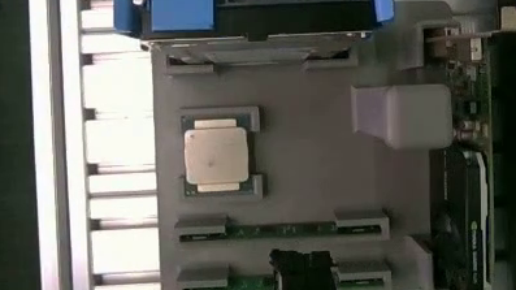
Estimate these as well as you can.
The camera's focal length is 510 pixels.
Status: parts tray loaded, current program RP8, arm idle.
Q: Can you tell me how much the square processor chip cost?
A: No, I can't tell its price.
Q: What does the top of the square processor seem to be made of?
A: It seems to be made of metal.
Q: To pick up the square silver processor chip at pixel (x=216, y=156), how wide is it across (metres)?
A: Something like 0.044 metres.
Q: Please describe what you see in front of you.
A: I'm looking down at a grey tray holding computer parts, including a square processor and long, thin green circuit boards in grey holders. A blue and black part sits at the top, and more electronics are on the right. Bright bars run down the left side beside a pale rail.
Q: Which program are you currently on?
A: Program RP8.
